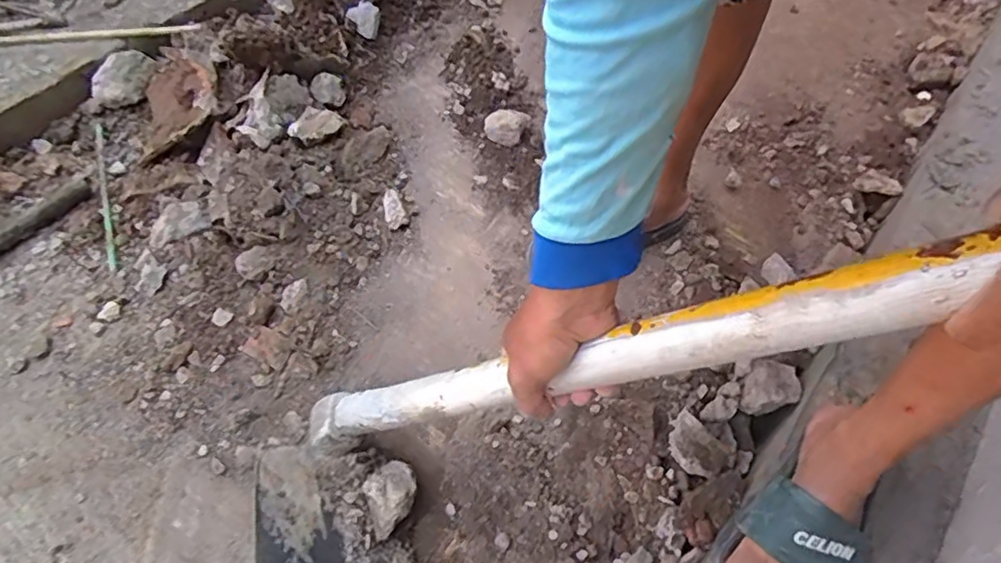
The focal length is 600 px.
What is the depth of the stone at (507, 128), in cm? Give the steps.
Endpoints: (483, 124), (529, 124)
Physical size ≈ 7.6 cm
Size in pixels = 529 − 483 = 46 px
Depth = focal length × physical size / size in pixels = 600 × 7.6 / 46 = 99.1 cm
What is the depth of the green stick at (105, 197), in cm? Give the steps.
Endpoints: (97, 123), (113, 272)
Physical size ≈ 22.4 cm
Size in pixels = √((113 − 97)² + (272 − 123)²) = 150 px
Depth = focal length × physical size / size in pixels = 600 × 22.4 / 150 = 89.6 cm
